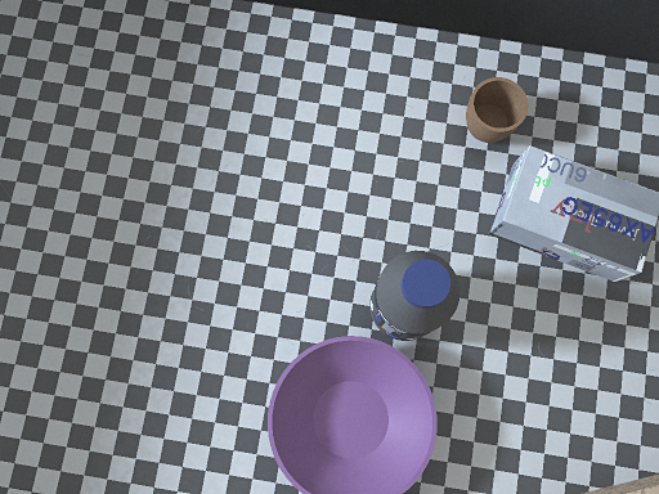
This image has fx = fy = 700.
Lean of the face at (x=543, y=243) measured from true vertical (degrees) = 0 deg
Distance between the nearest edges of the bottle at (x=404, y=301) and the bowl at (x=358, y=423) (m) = 0.009 m
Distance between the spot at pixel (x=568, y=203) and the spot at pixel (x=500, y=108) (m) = 0.113 m
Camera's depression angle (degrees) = 79 deg
